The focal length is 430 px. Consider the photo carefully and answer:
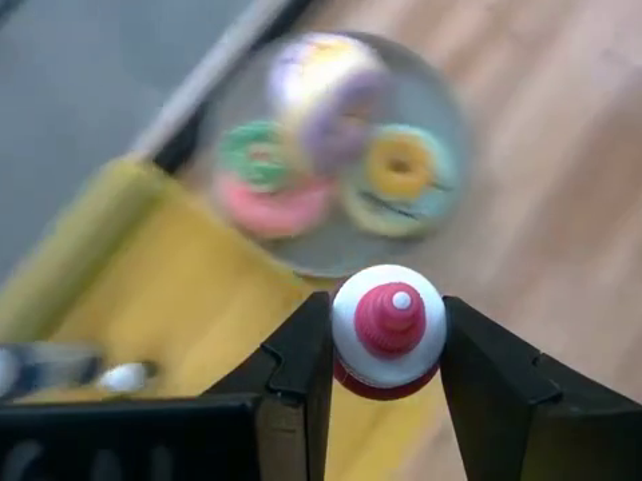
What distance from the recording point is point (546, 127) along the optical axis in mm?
330

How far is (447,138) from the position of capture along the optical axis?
1.063ft

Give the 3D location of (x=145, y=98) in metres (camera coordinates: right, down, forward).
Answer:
(-0.493, -0.402, 1.268)

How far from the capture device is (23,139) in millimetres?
1284

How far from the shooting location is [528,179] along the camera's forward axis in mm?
324

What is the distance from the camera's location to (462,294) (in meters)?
0.312

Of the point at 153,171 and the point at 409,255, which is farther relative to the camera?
the point at 409,255

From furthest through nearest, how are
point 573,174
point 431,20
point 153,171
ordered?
point 431,20
point 573,174
point 153,171

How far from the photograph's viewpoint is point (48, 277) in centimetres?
30.7

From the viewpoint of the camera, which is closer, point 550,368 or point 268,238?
point 550,368

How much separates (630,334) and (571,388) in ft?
0.994

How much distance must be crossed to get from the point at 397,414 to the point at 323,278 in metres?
0.111

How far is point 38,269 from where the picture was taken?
296 mm

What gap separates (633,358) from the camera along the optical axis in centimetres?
28.9

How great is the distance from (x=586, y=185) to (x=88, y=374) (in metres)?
0.393

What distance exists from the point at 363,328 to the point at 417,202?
0.213m

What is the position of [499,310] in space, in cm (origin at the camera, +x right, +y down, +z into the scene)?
(13.1, 5.2, 30.7)
